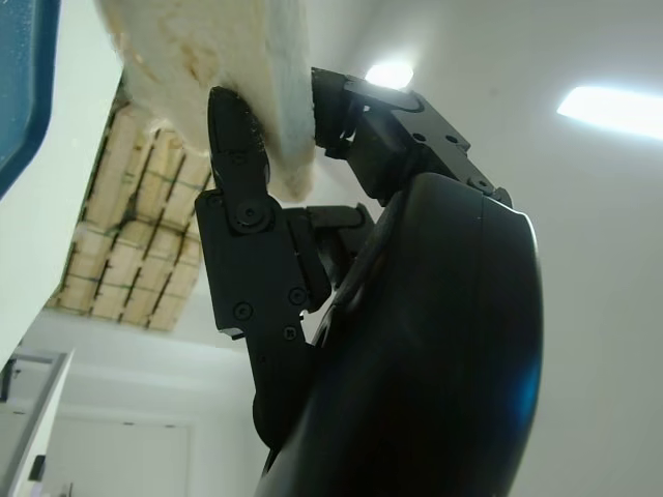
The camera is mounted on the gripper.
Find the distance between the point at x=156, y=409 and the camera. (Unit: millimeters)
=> 3860 mm
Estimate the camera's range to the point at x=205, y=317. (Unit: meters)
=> 3.736 m
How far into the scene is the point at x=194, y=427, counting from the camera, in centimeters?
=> 391.1 cm
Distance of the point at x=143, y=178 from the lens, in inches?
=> 122.9 in
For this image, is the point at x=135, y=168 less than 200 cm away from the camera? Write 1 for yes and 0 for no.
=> 0
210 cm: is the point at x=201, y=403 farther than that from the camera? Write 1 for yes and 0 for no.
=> 1
